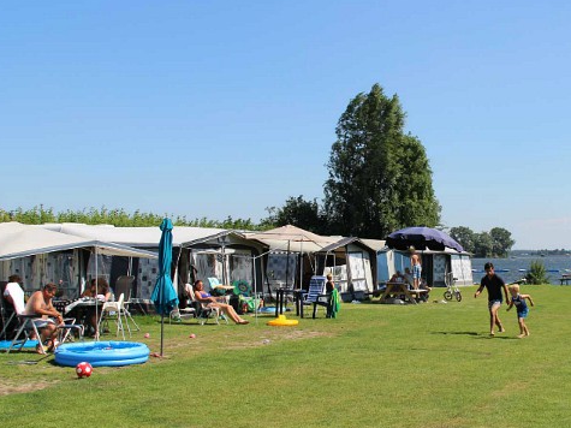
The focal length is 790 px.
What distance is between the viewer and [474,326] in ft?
58.1

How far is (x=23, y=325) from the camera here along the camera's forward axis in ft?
43.0

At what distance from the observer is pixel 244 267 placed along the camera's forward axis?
81.6ft

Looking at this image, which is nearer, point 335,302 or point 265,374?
point 265,374

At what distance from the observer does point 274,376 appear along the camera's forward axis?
1064cm

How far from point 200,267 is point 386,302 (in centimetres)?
758

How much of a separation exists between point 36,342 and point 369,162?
126 feet

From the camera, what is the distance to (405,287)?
87.4ft

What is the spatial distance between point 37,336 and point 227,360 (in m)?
3.21

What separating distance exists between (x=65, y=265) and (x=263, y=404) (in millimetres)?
11586

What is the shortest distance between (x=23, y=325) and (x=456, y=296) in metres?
17.9

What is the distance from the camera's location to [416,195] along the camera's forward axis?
49825 mm

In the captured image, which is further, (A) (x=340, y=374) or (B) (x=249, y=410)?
(A) (x=340, y=374)

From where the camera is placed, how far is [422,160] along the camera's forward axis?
5059 centimetres

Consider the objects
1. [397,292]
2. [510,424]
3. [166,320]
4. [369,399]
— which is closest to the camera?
[510,424]

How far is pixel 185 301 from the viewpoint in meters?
21.0

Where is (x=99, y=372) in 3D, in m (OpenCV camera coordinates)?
(-2.60, 2.21, 11.01)

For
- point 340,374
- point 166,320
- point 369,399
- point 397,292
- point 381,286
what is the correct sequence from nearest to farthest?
point 369,399 < point 340,374 < point 166,320 < point 397,292 < point 381,286

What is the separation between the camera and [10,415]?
8.14 meters

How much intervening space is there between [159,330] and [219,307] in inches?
76.1

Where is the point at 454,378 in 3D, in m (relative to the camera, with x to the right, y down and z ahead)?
(2.23, 2.16, 10.47)

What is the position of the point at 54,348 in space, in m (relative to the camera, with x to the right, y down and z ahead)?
(-3.86, 2.24, 13.15)
